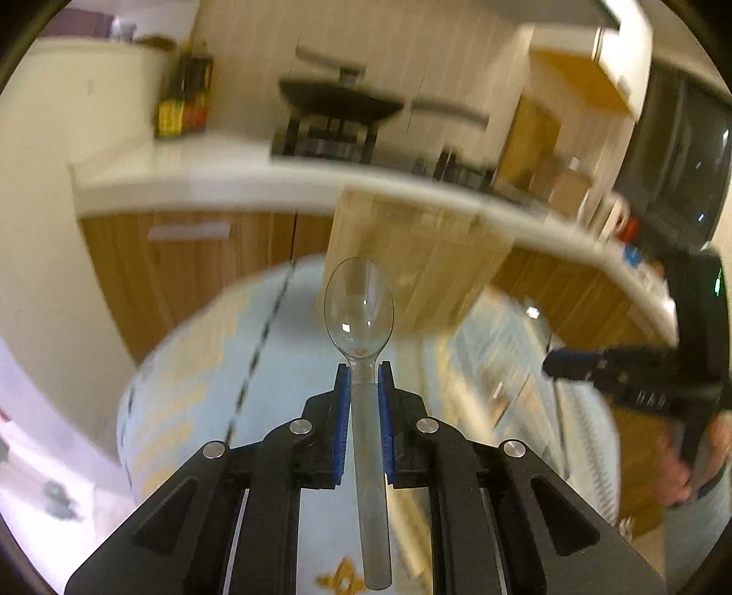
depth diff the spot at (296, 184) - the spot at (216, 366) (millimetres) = 132
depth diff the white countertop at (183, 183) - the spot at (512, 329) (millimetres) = -101
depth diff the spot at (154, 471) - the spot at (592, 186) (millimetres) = -679
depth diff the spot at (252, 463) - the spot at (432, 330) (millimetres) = -268
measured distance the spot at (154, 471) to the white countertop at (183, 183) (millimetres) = 356
